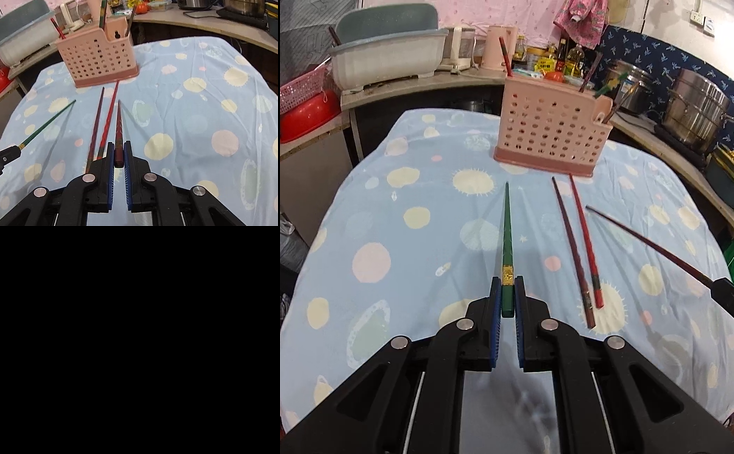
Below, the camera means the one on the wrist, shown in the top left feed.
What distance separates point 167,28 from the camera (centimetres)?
84 cm

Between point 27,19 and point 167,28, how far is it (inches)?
36 in

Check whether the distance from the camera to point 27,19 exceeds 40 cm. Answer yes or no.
yes

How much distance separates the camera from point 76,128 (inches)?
12 in

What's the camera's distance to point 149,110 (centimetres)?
30 cm

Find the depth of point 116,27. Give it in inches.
14 in

